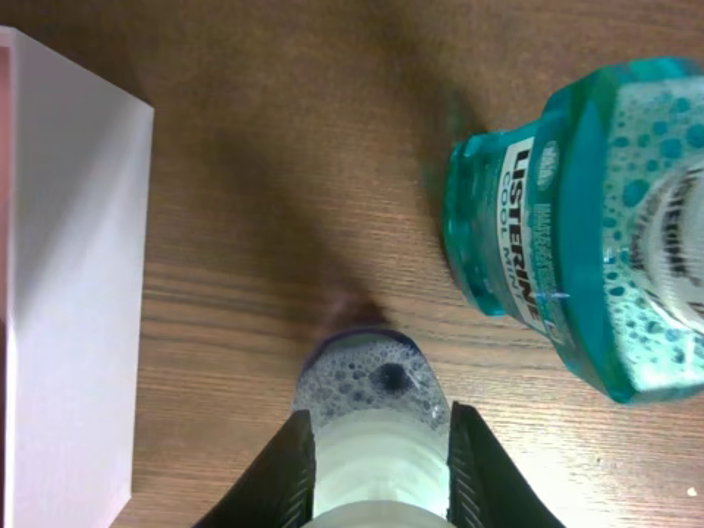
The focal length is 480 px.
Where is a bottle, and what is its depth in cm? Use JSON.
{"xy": [578, 210], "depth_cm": 9.9}
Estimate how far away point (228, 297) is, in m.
0.225
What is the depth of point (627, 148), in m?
0.093
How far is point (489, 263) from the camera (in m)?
0.171
